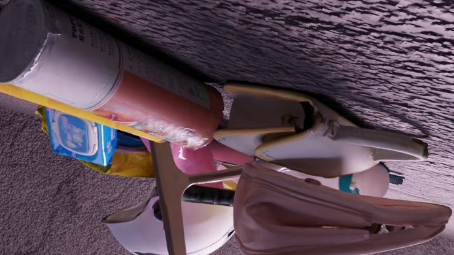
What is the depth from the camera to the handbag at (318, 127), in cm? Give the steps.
Edge pixels: (224, 87), (428, 155)
Actual span across the view ~ 20.6 cm
Span in the image = sqrt((428 - 224)**2 + (155 - 87)**2) = 215 px
Focal length ~ 600 px
Depth = focal length * actual span / span in the image = 600 * 20.6 / 215 = 57.5 cm
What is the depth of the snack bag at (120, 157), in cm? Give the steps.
Edge pixels: (41, 126), (153, 173)
Actual span across the view ~ 21.1 cm
Span in the image = sqrt((153 - 41)**2 + (173 - 126)**2) = 121 px
Depth = focal length * actual span / span in the image = 600 * 21.1 / 121 = 104.6 cm
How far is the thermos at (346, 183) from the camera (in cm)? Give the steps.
Edge pixels: (257, 163), (387, 167)
Actual span across the view ~ 18.5 cm
Span in the image = sqrt((387 - 257)**2 + (167 - 163)**2) = 130 px
Depth = focal length * actual span / span in the image = 600 * 18.5 / 130 = 85.4 cm
